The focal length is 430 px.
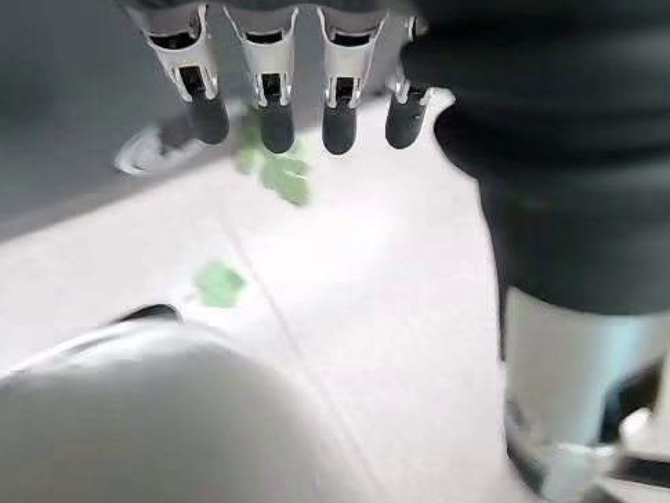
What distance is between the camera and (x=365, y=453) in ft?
1.924

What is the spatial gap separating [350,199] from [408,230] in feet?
0.372

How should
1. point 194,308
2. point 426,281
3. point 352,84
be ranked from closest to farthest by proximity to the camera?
point 352,84, point 194,308, point 426,281

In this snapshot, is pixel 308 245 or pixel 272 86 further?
pixel 308 245

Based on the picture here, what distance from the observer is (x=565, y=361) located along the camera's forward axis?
0.281ft

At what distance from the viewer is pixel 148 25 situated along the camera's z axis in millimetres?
131

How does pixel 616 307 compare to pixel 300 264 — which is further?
pixel 300 264

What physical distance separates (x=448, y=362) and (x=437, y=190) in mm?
306

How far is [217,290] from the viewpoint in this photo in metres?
0.600

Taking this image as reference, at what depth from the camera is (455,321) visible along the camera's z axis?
2.346ft

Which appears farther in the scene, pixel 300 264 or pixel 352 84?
pixel 300 264

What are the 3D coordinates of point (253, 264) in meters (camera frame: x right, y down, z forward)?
(-0.120, 0.020, 0.631)

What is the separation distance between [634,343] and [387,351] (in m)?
0.591

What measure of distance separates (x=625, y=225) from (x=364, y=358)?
1.949 ft

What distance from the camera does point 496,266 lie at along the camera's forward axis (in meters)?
0.088

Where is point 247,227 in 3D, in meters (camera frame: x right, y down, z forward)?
(-0.131, -0.035, 0.647)

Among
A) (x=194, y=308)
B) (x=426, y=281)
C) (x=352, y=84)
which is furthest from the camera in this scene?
(x=426, y=281)

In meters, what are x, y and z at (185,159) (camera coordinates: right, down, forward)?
(-0.219, -0.133, 0.643)

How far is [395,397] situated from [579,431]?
0.567 m

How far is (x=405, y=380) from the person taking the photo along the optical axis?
64.7 cm

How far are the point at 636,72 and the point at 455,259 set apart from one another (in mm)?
728

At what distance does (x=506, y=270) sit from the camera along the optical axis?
8.5cm

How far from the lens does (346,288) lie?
0.668 metres
